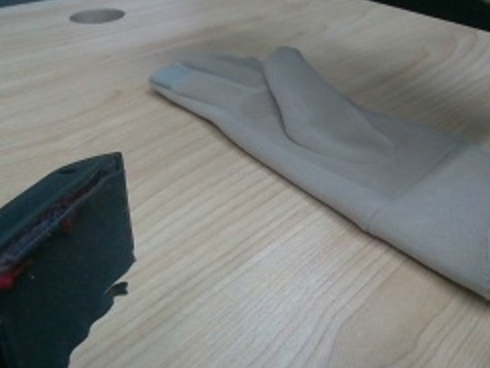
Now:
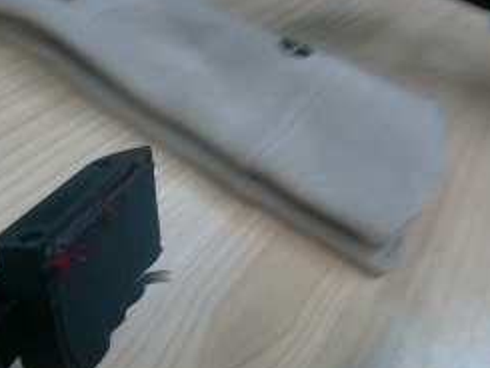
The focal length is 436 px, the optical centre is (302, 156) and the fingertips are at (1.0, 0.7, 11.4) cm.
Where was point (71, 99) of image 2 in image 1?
[227, 152]
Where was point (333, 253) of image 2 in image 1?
[453, 285]
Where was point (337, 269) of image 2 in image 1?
[458, 300]
